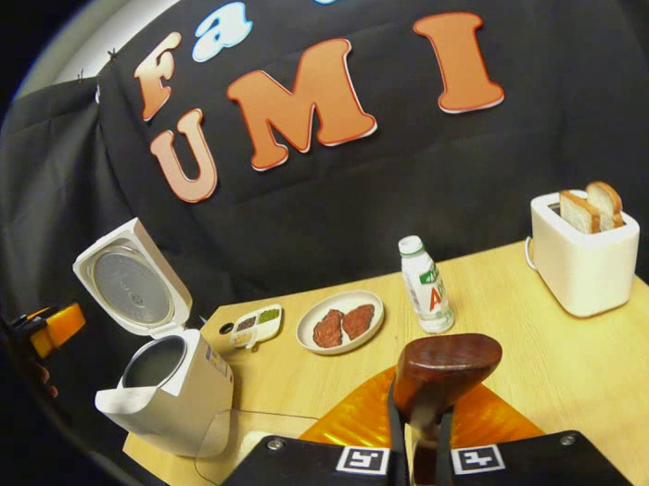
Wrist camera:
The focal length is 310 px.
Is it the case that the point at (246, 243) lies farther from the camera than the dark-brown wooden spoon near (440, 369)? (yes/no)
yes
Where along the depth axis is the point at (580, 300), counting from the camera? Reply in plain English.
0.288 metres from the camera.
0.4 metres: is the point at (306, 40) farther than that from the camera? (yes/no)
yes
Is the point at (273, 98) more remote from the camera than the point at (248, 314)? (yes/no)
no
